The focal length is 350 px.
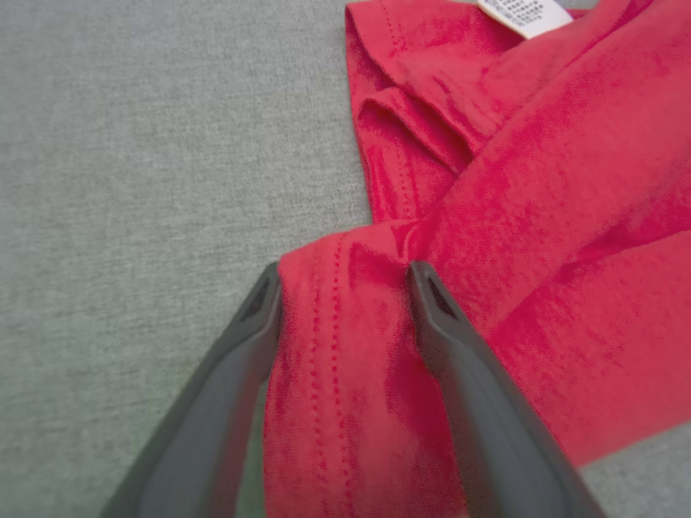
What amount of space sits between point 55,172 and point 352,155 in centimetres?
9.8

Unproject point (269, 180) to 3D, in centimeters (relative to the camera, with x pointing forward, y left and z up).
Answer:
(11.7, 2.5, 2.6)

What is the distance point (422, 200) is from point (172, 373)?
0.290ft

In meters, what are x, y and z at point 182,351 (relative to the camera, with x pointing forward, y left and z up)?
(0.097, 0.044, -0.025)

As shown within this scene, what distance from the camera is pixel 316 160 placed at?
12.1 cm

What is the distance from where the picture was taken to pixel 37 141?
0.121 meters

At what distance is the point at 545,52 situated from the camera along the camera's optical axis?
0.122 metres

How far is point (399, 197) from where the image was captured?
0.375ft

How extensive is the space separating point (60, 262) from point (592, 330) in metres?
0.156

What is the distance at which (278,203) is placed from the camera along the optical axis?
0.114 m

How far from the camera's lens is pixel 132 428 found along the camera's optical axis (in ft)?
0.296

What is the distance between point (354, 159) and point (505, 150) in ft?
0.160

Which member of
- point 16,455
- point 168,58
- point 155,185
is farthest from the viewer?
point 168,58

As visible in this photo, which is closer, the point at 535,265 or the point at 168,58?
the point at 535,265

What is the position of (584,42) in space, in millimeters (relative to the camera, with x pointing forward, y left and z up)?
(121, -88, 80)

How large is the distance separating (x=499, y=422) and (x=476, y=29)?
149 millimetres

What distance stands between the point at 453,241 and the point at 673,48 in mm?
114

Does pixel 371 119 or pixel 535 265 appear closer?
pixel 535 265

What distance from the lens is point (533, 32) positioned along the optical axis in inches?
5.09

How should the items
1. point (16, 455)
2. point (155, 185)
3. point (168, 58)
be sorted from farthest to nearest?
point (168, 58) → point (155, 185) → point (16, 455)

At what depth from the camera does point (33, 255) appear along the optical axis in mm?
105

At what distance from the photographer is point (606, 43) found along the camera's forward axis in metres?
0.111

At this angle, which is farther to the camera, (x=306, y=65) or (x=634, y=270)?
(x=306, y=65)
